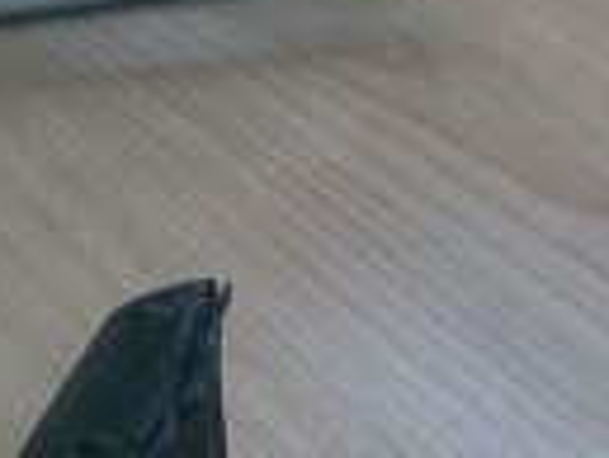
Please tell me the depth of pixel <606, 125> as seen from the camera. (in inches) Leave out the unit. 7.6
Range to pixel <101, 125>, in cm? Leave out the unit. 20.9
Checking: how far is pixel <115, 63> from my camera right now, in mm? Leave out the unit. 216
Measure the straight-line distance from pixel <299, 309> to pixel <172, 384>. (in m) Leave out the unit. 0.103
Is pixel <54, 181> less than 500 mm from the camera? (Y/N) Y
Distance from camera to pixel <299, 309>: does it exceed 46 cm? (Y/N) N
